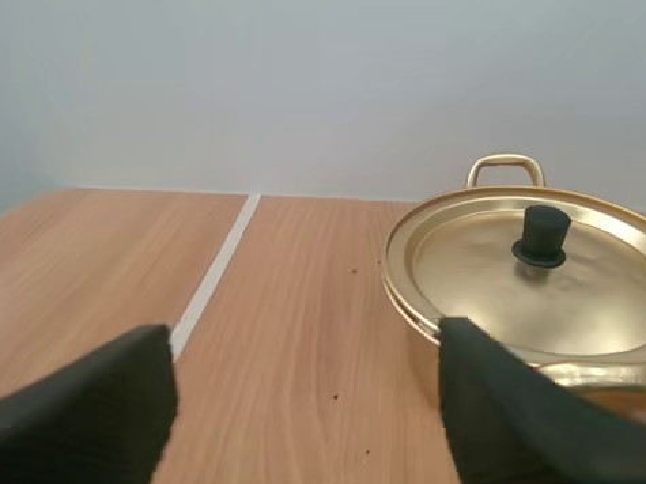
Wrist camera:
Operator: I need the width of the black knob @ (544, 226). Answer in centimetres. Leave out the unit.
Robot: 2.1
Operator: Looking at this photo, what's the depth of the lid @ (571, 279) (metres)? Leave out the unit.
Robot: 0.271
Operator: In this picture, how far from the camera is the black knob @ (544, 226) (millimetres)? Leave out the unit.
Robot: 266
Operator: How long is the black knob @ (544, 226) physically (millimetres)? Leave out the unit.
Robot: 32
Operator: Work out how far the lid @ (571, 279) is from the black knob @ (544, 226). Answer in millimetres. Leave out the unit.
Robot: 32
